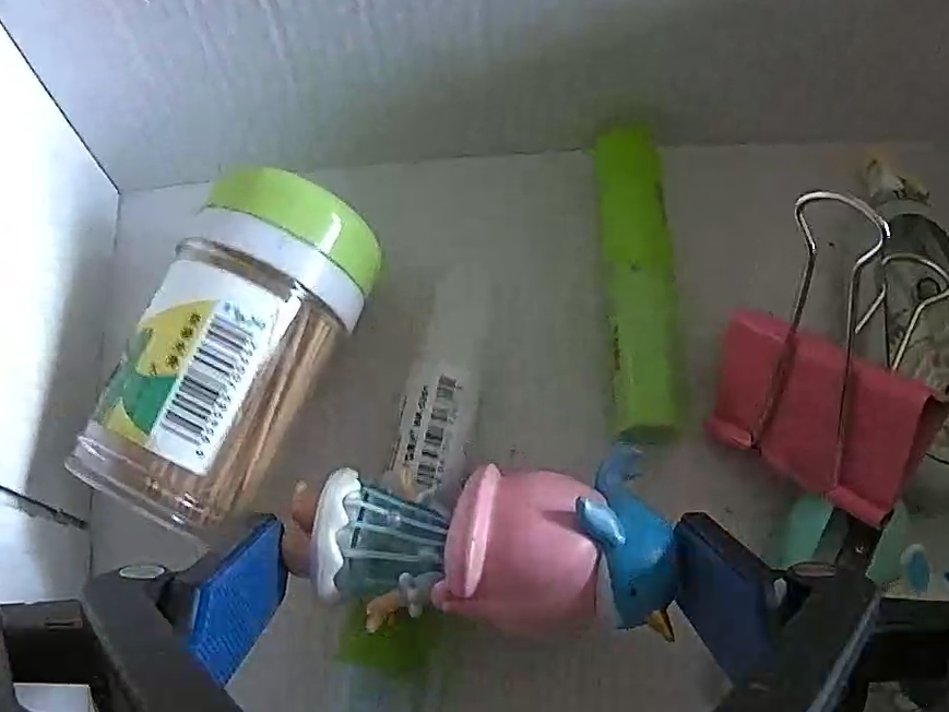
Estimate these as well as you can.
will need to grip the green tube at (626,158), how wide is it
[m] Approximately 0.017 m.
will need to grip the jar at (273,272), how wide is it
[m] Approximately 0.041 m.
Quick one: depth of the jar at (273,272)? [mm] The depth is 171 mm.
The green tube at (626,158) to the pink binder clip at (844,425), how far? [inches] They're about 3.6 in apart.
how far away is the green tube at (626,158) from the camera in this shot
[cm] I'd say 21.1 cm.
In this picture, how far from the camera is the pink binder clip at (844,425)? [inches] Looks like 6.4 in.
